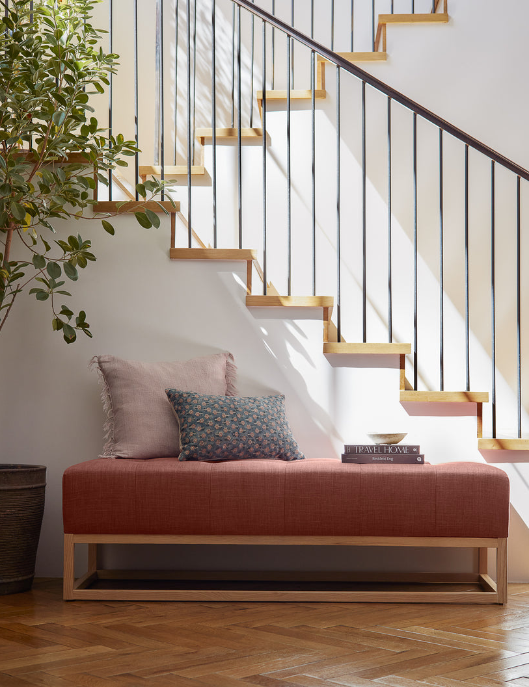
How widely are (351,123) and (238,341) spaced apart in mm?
1465

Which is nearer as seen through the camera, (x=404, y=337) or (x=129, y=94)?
(x=404, y=337)

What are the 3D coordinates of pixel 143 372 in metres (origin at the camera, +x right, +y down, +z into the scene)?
(-0.49, 0.12, 3.13)

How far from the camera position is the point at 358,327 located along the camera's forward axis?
3.77 metres

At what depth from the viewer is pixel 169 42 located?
15.8 ft

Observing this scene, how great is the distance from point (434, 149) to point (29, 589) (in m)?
2.81

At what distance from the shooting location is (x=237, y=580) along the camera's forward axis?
10.2ft

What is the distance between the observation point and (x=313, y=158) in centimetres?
339

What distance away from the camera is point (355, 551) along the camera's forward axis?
3.21m

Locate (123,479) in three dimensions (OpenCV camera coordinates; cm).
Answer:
(-50, 48, 276)

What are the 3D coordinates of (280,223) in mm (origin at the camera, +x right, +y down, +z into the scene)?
(83, -614, 3971)

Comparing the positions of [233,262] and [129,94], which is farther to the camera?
[129,94]

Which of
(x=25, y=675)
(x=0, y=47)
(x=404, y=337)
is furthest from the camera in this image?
(x=404, y=337)

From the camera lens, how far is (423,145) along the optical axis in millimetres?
3990

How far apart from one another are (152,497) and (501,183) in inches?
94.6

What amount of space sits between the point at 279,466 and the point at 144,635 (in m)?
0.77

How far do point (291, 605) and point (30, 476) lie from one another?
1.08 meters

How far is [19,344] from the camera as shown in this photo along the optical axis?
3.36m

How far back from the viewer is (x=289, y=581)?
10.2ft

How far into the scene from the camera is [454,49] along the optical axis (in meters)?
4.14

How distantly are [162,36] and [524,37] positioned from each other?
6.33 ft

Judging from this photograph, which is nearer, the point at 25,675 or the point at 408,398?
the point at 25,675

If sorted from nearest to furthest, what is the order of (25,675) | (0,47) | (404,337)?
(25,675) → (0,47) → (404,337)
